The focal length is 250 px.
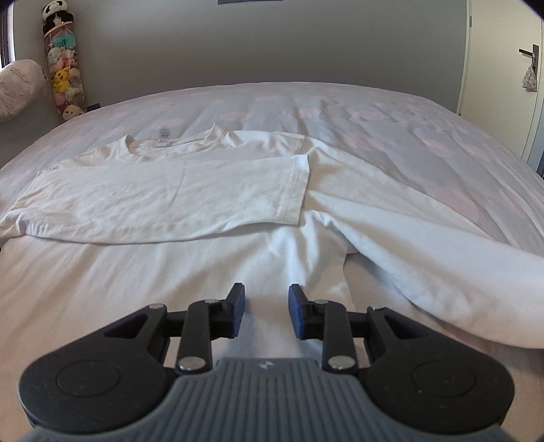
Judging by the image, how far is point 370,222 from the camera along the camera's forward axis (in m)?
0.218

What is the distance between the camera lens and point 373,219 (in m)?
0.220

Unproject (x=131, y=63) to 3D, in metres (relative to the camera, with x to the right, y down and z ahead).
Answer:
(-0.984, -1.185, 1.354)

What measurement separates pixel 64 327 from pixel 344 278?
0.218 m

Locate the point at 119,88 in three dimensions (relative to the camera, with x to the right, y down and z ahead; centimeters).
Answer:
(-112.3, -105.8, 147.1)

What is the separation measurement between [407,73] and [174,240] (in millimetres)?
1971

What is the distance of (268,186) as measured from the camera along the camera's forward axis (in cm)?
26.0

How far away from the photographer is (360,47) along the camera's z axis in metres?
1.309

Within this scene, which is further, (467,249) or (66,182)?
(66,182)

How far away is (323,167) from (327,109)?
0.969ft

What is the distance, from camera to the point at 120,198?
0.856ft

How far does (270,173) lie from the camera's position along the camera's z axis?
0.279 m

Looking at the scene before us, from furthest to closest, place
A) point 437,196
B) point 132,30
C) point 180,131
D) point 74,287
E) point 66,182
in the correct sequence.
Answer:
point 132,30 → point 180,131 → point 66,182 → point 437,196 → point 74,287

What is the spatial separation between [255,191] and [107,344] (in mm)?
214

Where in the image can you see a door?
(506, 68)

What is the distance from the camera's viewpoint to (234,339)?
14.3 centimetres

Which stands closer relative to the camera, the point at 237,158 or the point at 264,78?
the point at 237,158

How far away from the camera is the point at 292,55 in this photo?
4.554 feet
